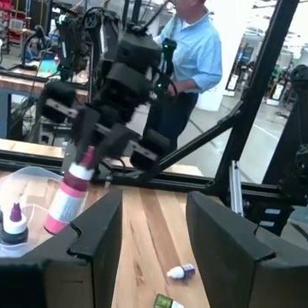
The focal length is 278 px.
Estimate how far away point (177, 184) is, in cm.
75.5
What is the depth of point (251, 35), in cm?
410.2
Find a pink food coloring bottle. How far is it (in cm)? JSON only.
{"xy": [67, 196], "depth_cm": 34.5}
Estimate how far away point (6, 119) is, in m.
1.691
